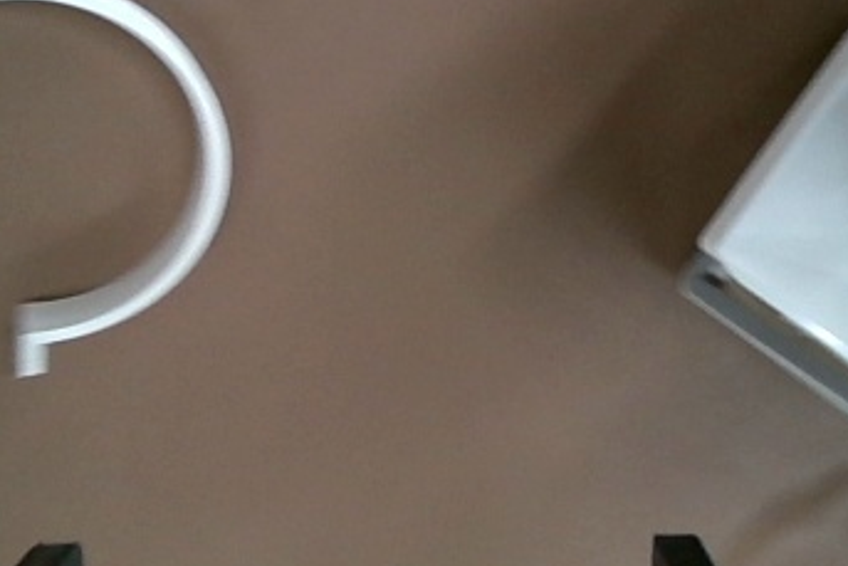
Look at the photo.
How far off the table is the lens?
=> It's 16.8 inches up.
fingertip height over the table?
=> The drop is 12.0 inches.
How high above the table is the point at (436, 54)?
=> Its height is 0.0 inches.
